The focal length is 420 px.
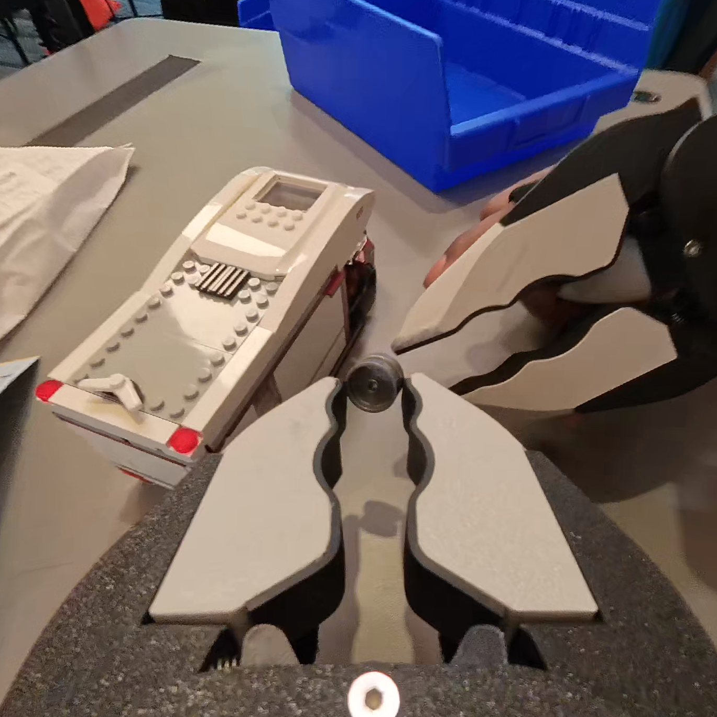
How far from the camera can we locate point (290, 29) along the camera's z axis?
17.77 inches

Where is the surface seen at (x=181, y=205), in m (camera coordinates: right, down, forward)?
(-0.140, -0.117, 0.365)

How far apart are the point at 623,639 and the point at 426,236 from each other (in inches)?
11.90

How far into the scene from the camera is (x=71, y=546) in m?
0.185

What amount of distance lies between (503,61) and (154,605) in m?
0.569

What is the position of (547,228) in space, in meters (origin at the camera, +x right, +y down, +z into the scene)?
(0.064, -0.042, 0.146)

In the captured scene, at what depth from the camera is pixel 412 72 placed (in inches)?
12.44

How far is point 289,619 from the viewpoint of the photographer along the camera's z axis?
0.065 meters

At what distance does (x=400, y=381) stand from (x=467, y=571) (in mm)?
77

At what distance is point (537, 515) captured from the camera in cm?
7.4

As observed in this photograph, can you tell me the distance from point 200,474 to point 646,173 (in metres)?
0.164

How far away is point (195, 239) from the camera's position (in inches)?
7.75

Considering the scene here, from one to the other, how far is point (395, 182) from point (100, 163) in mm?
235

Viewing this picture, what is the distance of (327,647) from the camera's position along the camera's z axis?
15.2 centimetres

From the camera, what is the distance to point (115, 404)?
5.70 inches

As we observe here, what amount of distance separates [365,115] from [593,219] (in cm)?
31.1

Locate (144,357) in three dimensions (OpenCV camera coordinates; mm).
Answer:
(-77, 2, 158)

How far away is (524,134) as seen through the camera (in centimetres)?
34.9
